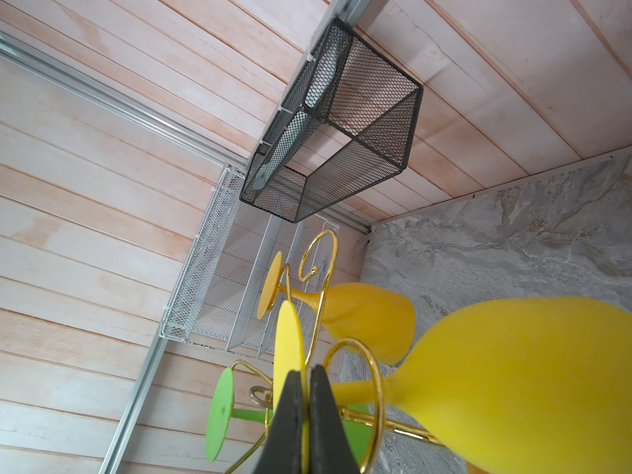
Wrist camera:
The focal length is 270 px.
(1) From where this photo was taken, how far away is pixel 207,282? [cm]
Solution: Approximately 55.1 cm.
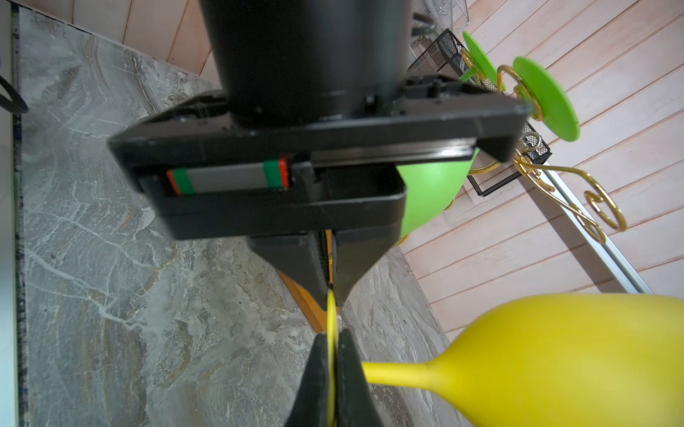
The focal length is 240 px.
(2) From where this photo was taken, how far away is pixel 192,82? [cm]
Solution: Approximately 45.0 cm.
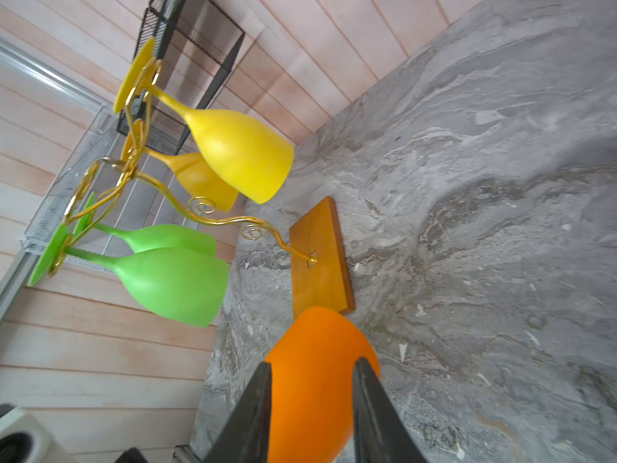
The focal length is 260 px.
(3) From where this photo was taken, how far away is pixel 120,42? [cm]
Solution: Approximately 57.6 cm.
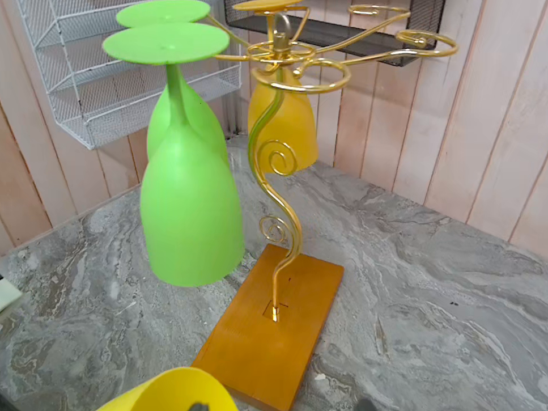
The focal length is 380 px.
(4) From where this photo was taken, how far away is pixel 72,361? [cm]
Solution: Approximately 46.2 cm.
